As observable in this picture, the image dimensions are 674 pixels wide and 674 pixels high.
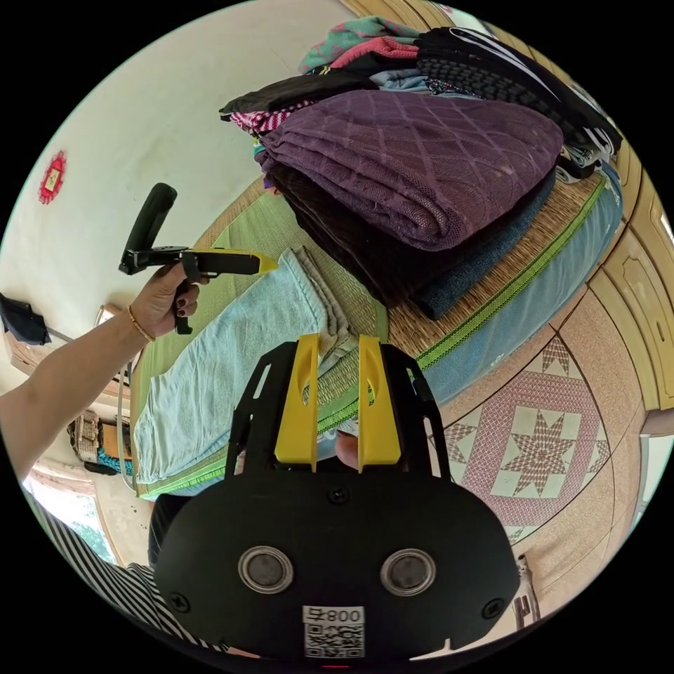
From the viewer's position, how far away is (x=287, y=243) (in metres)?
0.38

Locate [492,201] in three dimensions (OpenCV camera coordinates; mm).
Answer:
(106, -97, 89)

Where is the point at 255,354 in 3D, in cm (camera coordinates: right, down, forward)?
(-12.9, 1.6, 29.1)

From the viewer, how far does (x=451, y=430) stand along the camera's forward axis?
24.85 inches

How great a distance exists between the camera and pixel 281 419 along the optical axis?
71 millimetres

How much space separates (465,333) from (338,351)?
0.14 meters

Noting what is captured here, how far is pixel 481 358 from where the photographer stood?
0.19 meters

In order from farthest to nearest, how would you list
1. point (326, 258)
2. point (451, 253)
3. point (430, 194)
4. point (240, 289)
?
point (240, 289)
point (326, 258)
point (451, 253)
point (430, 194)

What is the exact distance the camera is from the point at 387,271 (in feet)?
0.44

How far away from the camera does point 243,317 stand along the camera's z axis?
0.34 m

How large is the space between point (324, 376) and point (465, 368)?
6.37 inches

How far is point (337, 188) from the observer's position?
0.550 feet

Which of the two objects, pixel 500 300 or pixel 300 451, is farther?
pixel 500 300

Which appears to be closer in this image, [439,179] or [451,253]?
[439,179]

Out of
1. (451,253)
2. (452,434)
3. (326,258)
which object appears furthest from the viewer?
(452,434)

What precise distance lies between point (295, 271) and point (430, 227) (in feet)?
0.80

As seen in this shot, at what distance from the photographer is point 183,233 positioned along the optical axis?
0.71 meters

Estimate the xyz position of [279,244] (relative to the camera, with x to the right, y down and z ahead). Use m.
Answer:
(-0.131, -0.219, 0.395)

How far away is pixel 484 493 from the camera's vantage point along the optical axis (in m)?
0.49

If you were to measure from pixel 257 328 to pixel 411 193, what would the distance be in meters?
0.29

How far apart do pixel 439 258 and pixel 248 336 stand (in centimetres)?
29.9

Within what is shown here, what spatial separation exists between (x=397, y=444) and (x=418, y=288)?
4.86 inches

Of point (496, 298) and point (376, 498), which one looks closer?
point (376, 498)
